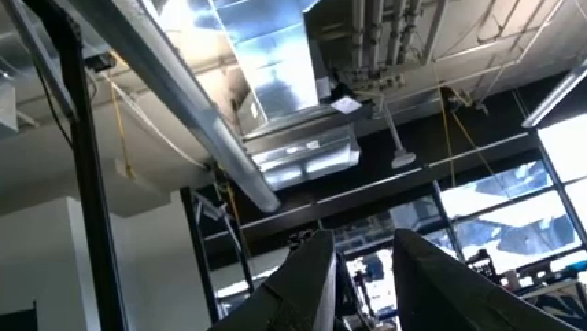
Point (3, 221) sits 342.4 centimetres from the camera.
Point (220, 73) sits 289.5 centimetres from the camera.
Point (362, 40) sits 315.5 centimetres from the camera.
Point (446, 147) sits 432.4 centimetres from the camera.
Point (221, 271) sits 387.8 centimetres from the camera.
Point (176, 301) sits 365.2 centimetres from the camera.
